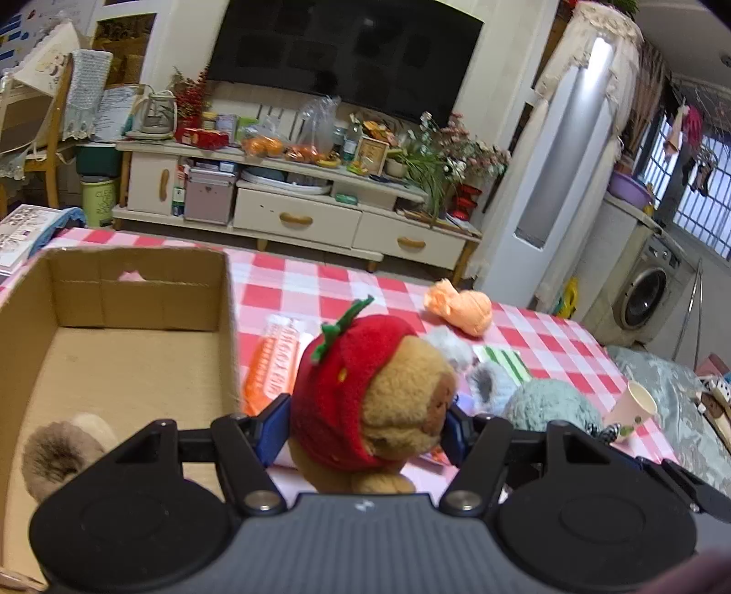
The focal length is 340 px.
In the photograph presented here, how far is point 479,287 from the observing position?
154.9cm

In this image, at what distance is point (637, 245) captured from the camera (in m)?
1.339

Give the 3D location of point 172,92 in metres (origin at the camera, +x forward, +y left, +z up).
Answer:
(1.064, 0.835, 0.999)

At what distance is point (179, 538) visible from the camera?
4.6cm

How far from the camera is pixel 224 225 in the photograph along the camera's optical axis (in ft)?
4.112

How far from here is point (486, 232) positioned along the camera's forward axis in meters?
1.427

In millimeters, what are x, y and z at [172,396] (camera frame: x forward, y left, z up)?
(257, 166, -66)

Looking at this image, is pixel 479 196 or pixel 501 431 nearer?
pixel 501 431

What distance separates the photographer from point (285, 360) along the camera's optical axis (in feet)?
0.822

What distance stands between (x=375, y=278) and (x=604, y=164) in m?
1.349

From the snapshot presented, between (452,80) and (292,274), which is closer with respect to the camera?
(292,274)

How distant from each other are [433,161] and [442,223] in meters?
0.288

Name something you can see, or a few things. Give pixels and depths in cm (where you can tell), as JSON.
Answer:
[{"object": "red strawberry hood", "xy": [329, 400], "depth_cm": 10.5}, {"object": "orange snack packet", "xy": [272, 361], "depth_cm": 24.7}, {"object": "fuzzy beige-grey toy", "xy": [60, 448]}, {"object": "open cardboard box", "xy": [229, 320]}]

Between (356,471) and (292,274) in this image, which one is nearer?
(356,471)

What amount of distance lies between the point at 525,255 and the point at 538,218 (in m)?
0.178

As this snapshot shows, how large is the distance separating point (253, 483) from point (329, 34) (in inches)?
62.13

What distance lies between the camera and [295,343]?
26.8cm

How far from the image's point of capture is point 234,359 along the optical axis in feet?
0.619
